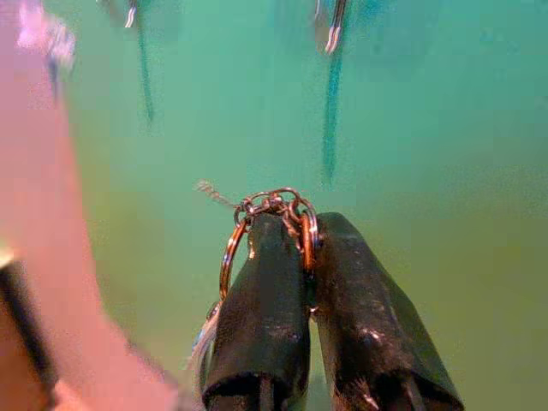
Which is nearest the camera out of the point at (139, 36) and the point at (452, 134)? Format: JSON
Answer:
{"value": "point at (452, 134)"}
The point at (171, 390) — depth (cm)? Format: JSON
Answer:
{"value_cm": 31.3}
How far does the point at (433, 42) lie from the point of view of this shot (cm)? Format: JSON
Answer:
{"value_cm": 10.4}
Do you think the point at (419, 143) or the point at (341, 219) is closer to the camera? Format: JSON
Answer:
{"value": "point at (341, 219)"}
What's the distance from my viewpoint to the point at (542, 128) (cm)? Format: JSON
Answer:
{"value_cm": 9.6}
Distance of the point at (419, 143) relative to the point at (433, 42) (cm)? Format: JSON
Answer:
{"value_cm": 3.1}
